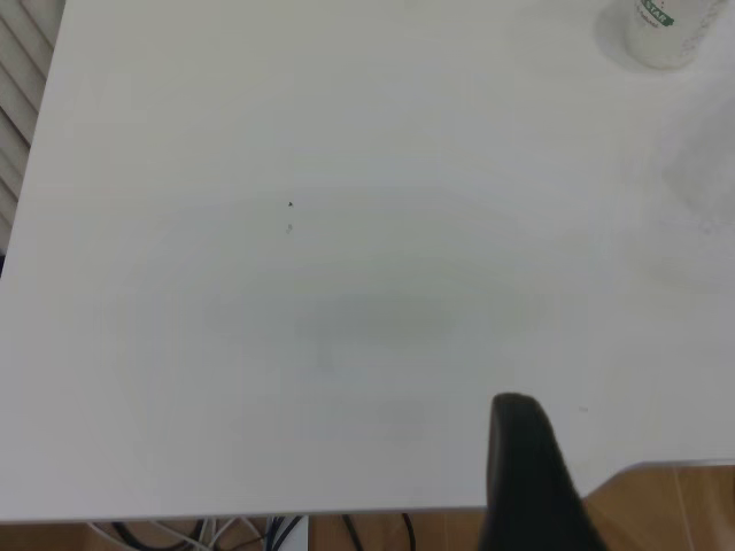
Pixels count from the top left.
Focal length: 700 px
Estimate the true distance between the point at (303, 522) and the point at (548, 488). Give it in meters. 1.325 meters
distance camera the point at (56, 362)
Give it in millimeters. 518 millimeters
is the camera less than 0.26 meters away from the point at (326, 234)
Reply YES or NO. NO
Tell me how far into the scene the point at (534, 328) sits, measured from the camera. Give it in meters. 0.507 meters
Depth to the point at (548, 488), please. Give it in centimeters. 9.3 centimeters
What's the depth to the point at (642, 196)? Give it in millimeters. 550 millimeters
